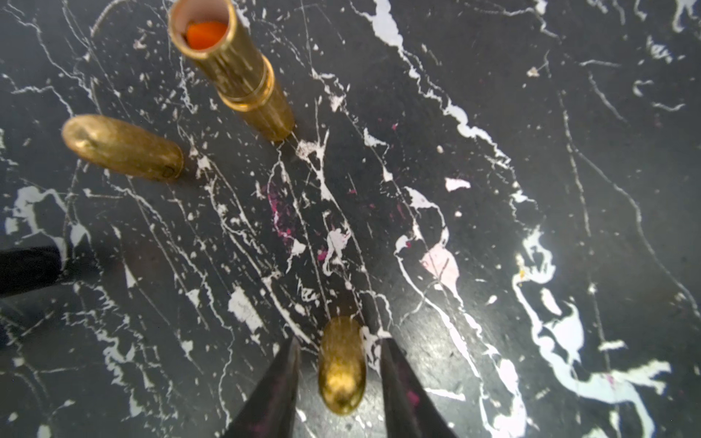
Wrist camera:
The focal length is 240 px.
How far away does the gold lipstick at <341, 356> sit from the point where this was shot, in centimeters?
8.2
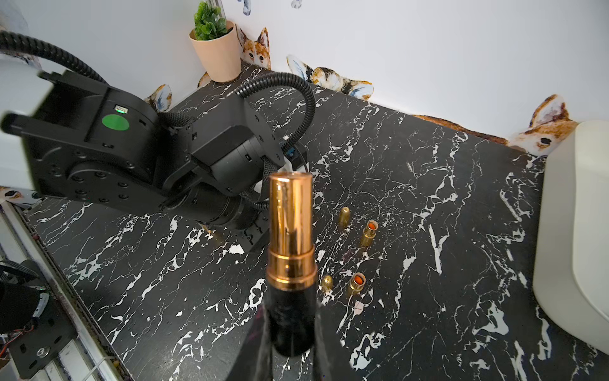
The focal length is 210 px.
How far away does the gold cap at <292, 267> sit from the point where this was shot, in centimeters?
7.2
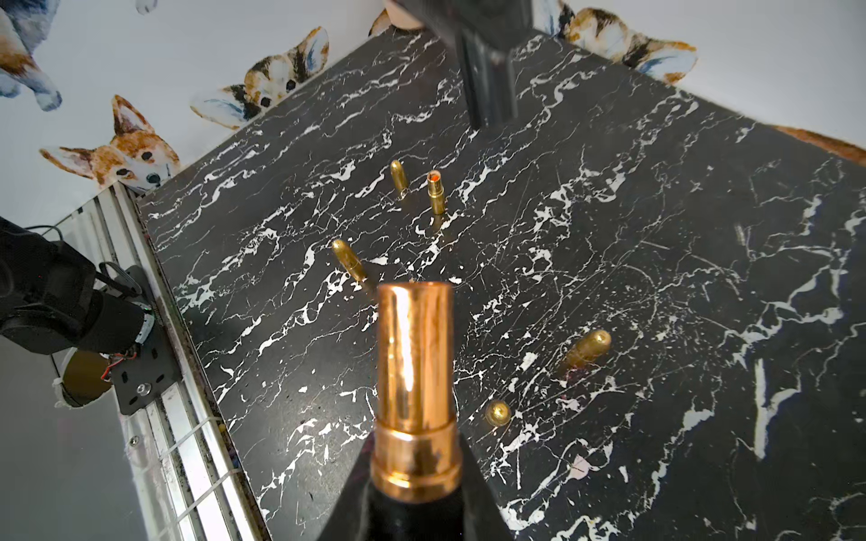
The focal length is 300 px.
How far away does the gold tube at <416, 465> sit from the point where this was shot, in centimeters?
6.1
